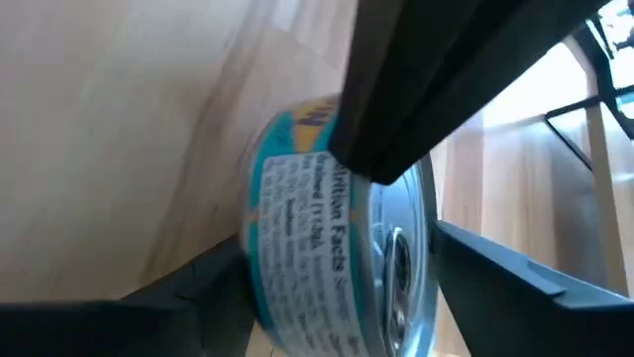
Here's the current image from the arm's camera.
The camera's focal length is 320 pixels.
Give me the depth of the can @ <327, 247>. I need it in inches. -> 2.7 inches.
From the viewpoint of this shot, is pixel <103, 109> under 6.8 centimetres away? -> No.
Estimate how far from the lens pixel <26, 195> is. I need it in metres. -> 0.083 metres.
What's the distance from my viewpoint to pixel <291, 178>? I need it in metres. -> 0.075 metres.
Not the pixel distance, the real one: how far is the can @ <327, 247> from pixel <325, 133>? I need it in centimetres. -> 2.7 centimetres.
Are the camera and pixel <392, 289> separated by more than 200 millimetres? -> No.
